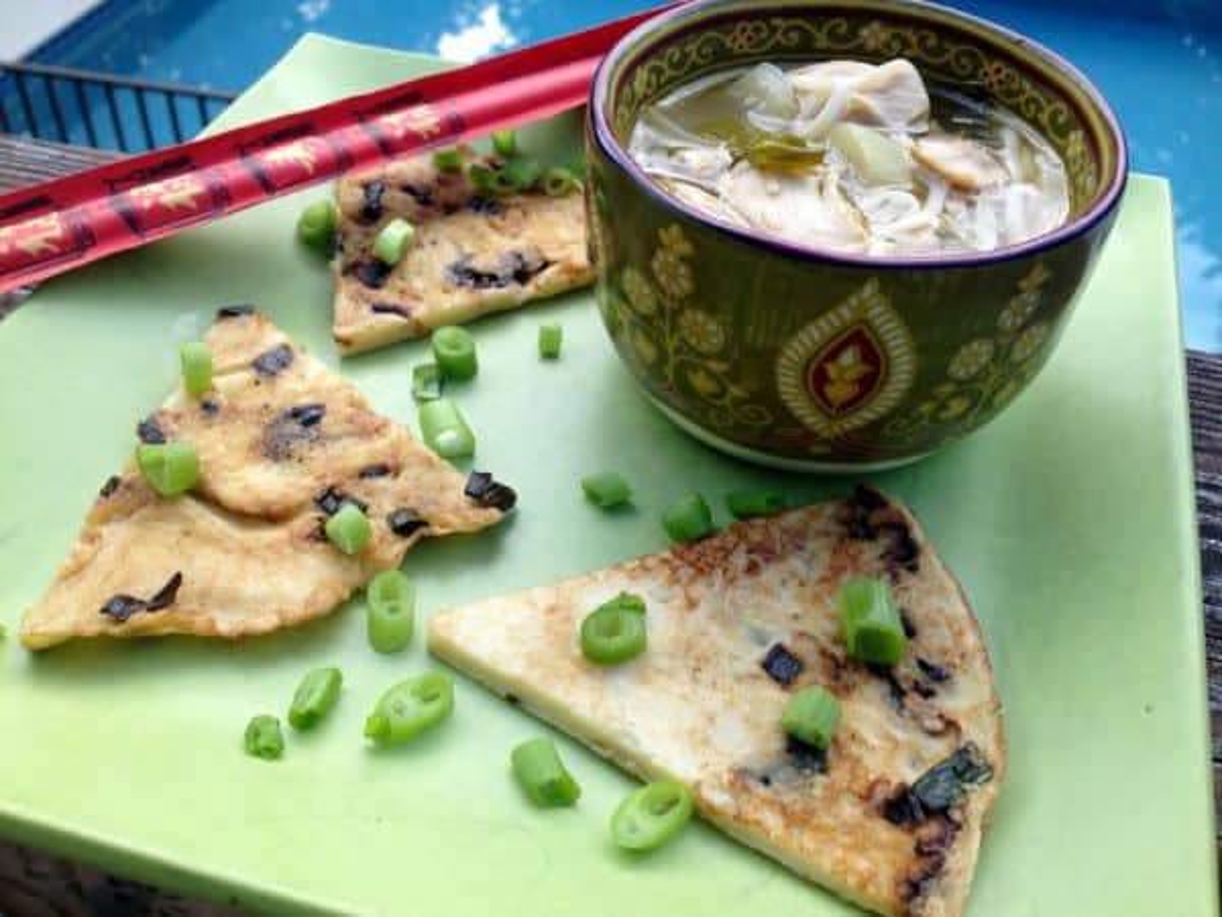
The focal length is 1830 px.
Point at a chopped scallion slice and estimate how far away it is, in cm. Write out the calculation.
Position in the image: (872, 622)
Edges: (856, 579), (889, 665)
Size in the image = √((889 - 856)² + (665 - 579)²) = 92 px
Physical size ≈ 1.7 cm
Depth = focal length × physical size / size in the image = 1830 × 1.7 / 92 = 33.8 cm
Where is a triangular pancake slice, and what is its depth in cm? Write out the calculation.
Position in the image: (251, 504)
Edges: (23, 622), (406, 430)
Size in the image = √((406 - 23)² + (622 - 430)²) = 428 px
Physical size ≈ 8.6 cm
Depth = focal length × physical size / size in the image = 1830 × 8.6 / 428 = 36.8 cm
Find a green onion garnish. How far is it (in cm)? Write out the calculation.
Position in the image: (410, 708)
Edges: (367, 736), (453, 681)
Size in the image = √((453 - 367)² + (736 - 681)²) = 102 px
Physical size ≈ 1.8 cm
Depth = focal length × physical size / size in the image = 1830 × 1.8 / 102 = 32.3 cm
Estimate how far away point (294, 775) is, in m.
0.325
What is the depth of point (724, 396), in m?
0.372
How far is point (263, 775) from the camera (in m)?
0.324
